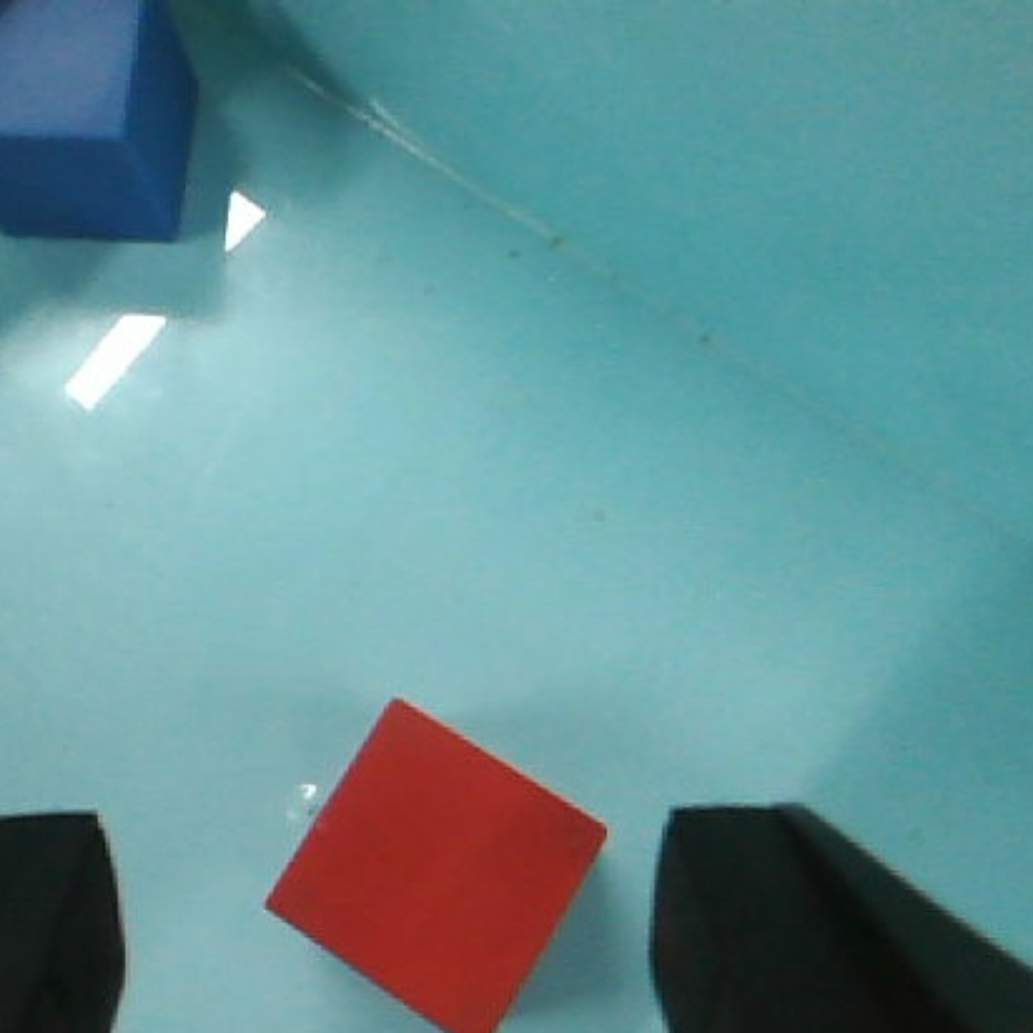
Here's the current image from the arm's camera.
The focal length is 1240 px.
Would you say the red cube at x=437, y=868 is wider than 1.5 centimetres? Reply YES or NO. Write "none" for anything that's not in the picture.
YES.
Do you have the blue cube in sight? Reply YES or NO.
YES.
